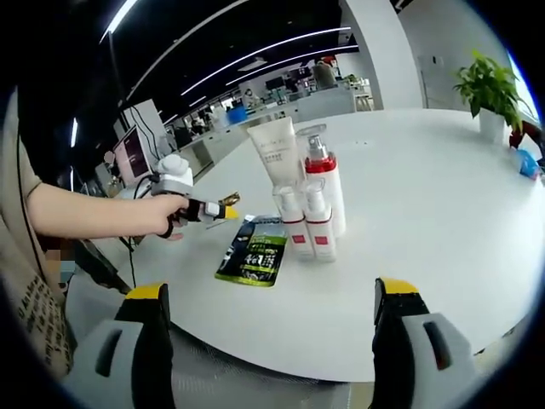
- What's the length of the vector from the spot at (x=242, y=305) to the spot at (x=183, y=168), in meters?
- About 0.252 meters apart.
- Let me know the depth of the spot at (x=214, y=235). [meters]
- It's about 0.388 meters away.
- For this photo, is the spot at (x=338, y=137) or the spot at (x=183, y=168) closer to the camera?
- I'd say the spot at (x=183, y=168).
